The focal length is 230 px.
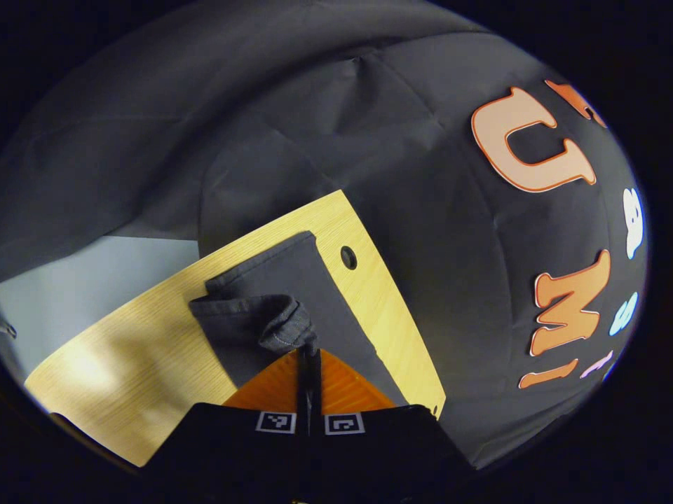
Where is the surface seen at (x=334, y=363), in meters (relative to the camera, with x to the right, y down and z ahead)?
(0.000, 0.072, 0.114)

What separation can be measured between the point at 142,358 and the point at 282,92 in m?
0.649

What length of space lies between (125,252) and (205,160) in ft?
2.158

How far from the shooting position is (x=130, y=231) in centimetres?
65.6

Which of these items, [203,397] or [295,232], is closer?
[203,397]

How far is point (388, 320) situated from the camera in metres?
0.553

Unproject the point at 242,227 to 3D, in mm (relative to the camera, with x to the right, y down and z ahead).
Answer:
(-353, -106, 787)

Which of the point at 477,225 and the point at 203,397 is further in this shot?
the point at 477,225

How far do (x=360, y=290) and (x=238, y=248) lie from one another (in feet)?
0.985

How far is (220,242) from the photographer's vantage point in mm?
850

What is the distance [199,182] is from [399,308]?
0.790 m

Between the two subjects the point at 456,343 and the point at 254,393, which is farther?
the point at 456,343

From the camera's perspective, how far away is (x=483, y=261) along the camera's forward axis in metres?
0.508

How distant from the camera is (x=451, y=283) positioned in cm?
58.1

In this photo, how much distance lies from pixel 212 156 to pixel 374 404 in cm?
72.2

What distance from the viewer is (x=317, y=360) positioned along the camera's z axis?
0.117m

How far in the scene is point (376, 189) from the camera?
619mm

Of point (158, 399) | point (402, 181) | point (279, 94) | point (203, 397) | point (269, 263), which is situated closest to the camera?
point (158, 399)

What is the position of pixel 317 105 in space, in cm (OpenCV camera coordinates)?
(-3.7, -45.4, 48.7)

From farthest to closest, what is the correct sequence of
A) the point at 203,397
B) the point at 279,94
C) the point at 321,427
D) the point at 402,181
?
the point at 402,181
the point at 279,94
the point at 203,397
the point at 321,427

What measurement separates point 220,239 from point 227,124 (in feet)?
1.793

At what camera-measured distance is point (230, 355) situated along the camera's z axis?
0.681 feet

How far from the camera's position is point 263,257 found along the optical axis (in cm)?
31.1
